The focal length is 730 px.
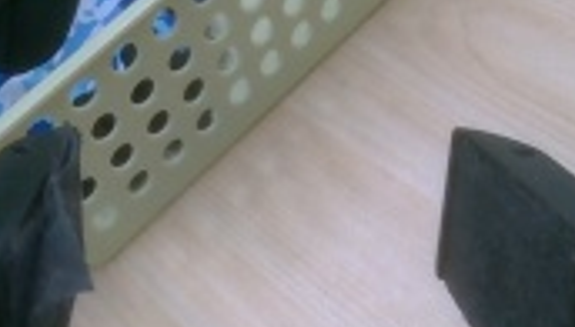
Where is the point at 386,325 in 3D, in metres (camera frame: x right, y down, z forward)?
(0.027, 0.045, 0.211)

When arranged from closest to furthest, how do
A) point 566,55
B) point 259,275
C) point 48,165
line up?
point 48,165
point 259,275
point 566,55

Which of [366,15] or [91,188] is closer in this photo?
[91,188]

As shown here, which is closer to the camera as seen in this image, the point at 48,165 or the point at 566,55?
the point at 48,165

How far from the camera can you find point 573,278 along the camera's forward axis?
0.07m

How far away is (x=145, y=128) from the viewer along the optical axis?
0.21 metres

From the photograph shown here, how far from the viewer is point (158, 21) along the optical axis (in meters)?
0.20

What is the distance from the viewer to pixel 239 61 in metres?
0.23

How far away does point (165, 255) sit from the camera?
0.774 feet

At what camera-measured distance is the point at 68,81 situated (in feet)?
0.57

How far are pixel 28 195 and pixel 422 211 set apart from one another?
0.543 ft

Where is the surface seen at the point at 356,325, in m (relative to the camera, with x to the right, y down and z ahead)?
(0.019, 0.046, 0.213)

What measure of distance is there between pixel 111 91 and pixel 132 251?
0.07 metres

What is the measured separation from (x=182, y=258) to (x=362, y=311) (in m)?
0.06

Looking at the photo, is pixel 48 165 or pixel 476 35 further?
pixel 476 35

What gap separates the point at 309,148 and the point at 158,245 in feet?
0.20

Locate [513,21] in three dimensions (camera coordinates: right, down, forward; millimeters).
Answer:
(77, -50, 263)

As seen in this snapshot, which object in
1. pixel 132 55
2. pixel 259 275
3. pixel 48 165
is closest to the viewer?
pixel 48 165

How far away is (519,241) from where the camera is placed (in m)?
0.08

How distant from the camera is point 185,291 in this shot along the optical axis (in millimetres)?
228

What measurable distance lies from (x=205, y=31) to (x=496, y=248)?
14.5cm

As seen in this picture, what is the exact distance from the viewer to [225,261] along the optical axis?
0.23 meters

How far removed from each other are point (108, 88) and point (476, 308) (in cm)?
12.6
